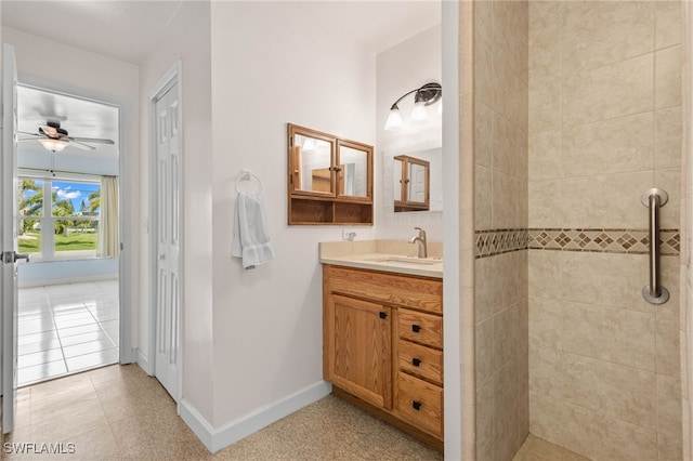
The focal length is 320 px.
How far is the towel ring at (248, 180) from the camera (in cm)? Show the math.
Opposite edges: (234, 182), (261, 182)
True size ~ 14.8 cm
Apparent size = 261 - 234 = 27 px
Distance from the camera = focal length * true size / apparent size = 320 * 14.8 / 27 = 175.4 cm
